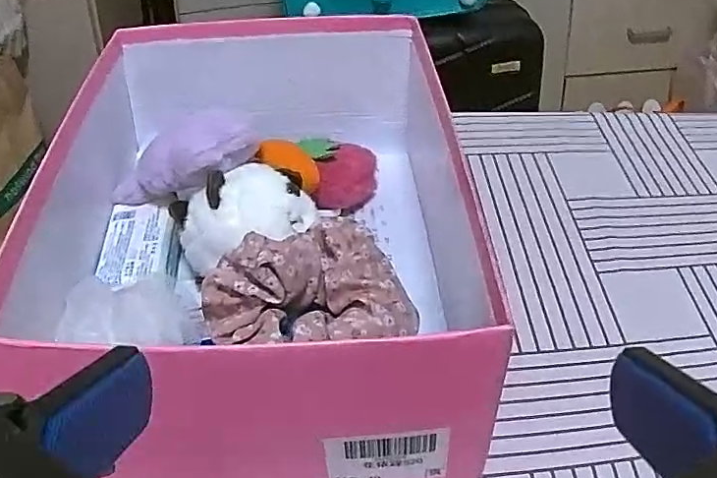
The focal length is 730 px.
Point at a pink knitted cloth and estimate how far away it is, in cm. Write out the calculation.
Location: (318, 283)
Opposite edges: (202, 286), (396, 275)
Apparent size = sqrt((396 - 202)^2 + (286 - 275)^2) = 194 px
Real size ≈ 9.3 cm
Depth = focal length * real size / apparent size = 730 * 9.3 / 194 = 35.0 cm
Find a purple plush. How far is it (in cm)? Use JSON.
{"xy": [204, 142], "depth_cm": 38.5}
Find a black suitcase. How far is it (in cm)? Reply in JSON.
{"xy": [488, 53], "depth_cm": 104.8}
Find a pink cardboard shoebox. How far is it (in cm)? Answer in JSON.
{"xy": [248, 421], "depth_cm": 26.0}
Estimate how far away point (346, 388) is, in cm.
25.2
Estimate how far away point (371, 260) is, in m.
0.35
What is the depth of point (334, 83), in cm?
49.1
